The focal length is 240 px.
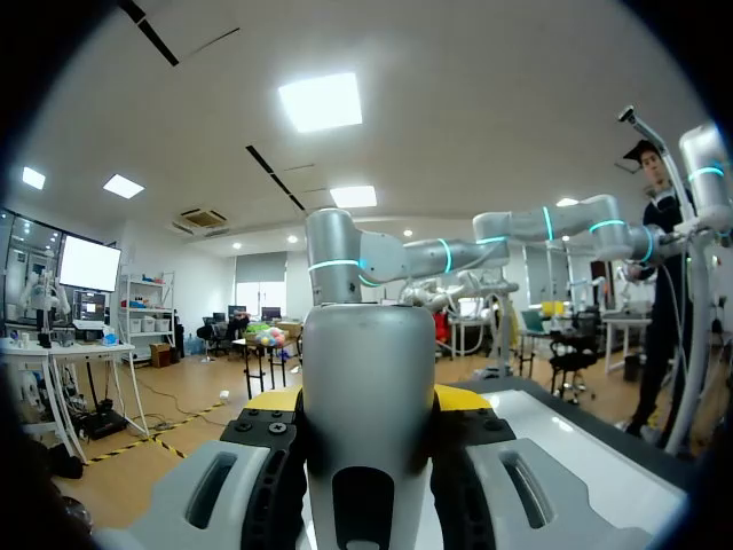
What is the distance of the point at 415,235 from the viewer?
15.477 ft

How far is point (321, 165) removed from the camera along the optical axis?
8.223 feet

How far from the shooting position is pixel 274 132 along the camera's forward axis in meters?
1.801

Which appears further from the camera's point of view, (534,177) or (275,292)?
(275,292)

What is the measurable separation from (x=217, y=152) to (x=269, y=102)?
0.911 metres

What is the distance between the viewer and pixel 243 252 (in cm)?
511.0

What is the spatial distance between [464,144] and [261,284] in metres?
4.751

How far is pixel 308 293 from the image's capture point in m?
4.966

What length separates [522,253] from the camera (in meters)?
4.879

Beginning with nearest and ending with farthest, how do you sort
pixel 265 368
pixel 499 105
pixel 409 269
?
1. pixel 409 269
2. pixel 499 105
3. pixel 265 368

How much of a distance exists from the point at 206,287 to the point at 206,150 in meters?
3.925

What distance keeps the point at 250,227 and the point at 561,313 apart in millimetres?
6289

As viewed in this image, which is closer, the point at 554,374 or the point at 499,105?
the point at 499,105

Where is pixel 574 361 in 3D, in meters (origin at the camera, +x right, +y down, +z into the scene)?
(1.944, 0.750, 1.636)

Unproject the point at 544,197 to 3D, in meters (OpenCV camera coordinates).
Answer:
(2.796, -1.396, 3.026)

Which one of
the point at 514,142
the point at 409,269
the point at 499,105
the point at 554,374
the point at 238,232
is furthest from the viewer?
the point at 238,232

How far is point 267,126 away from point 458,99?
66.00 inches

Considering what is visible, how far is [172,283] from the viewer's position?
3.558 m

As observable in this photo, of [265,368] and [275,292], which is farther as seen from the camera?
[275,292]

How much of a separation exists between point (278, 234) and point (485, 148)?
3782 mm

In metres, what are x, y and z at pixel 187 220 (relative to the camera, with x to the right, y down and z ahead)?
(-3.233, -1.103, 3.227)

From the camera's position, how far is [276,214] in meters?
3.750

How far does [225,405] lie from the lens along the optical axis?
1.997m
